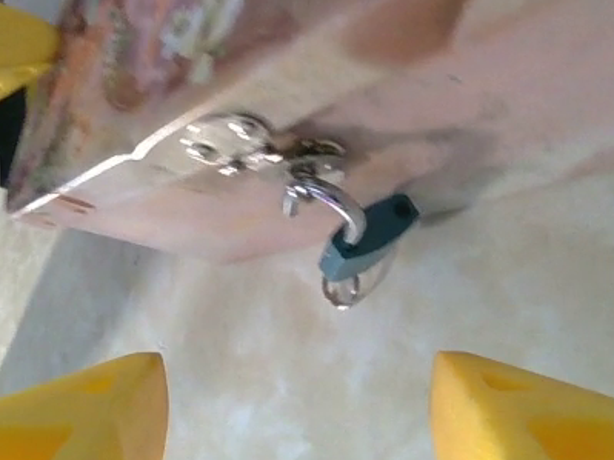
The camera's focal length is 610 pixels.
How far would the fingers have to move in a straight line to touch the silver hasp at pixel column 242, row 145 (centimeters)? 5.2
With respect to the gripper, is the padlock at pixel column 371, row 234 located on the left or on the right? right
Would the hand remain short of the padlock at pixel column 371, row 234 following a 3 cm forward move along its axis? Yes
